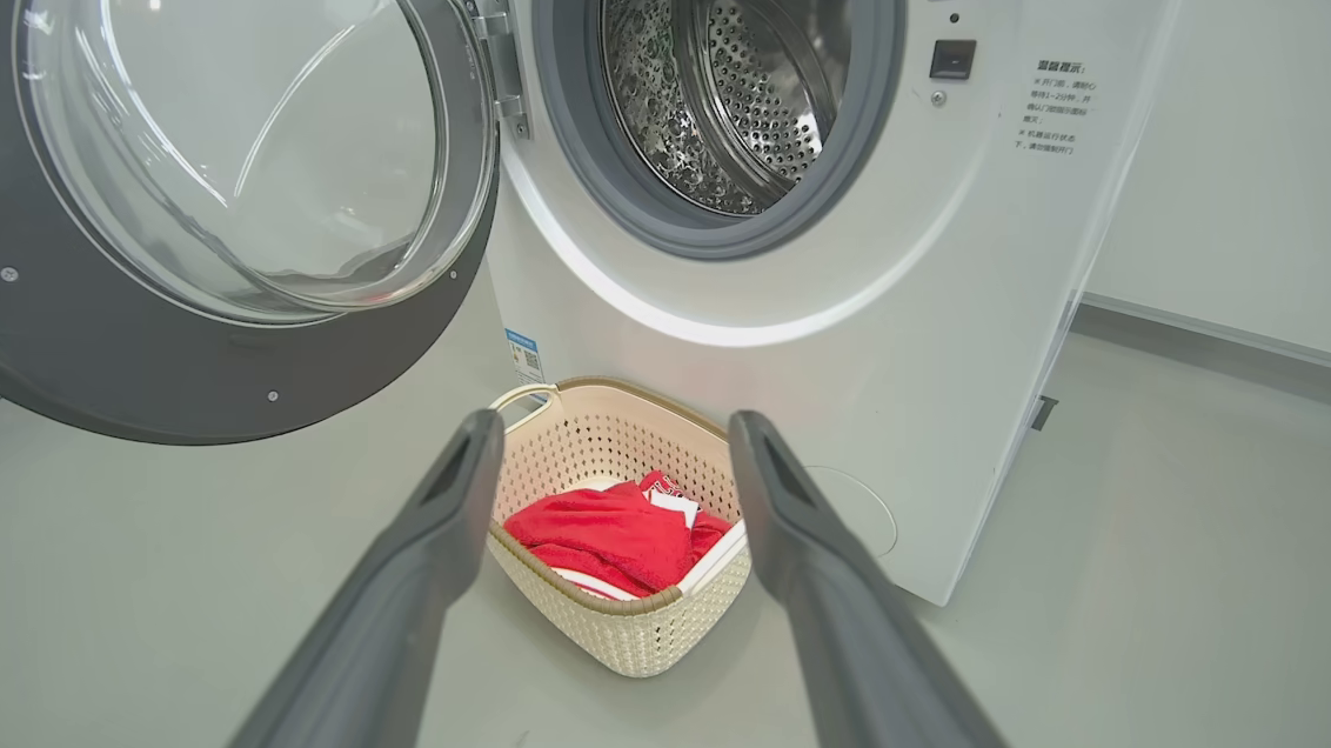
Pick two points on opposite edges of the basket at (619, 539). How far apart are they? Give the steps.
True size: about 29.4 cm
Edges: (616, 671), (623, 383)
Size in the image = sqrt((623 - 616)^2 + (671 - 383)^2) = 288 px
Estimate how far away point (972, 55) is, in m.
0.32
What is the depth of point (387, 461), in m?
0.81
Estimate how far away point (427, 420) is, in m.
0.88
